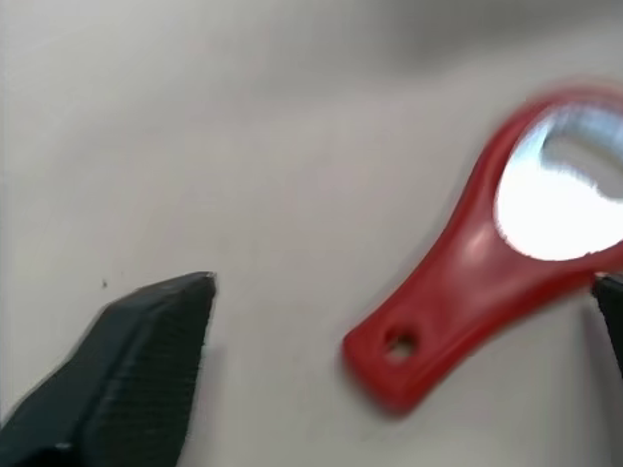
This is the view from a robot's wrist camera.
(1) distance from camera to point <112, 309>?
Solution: 3.1 inches.
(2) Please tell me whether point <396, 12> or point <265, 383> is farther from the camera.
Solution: Point <396, 12>.
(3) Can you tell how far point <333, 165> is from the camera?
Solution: 4.9 inches.
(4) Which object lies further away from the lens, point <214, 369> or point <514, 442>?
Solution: Point <214, 369>.
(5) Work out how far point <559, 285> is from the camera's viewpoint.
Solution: 3.8 inches.
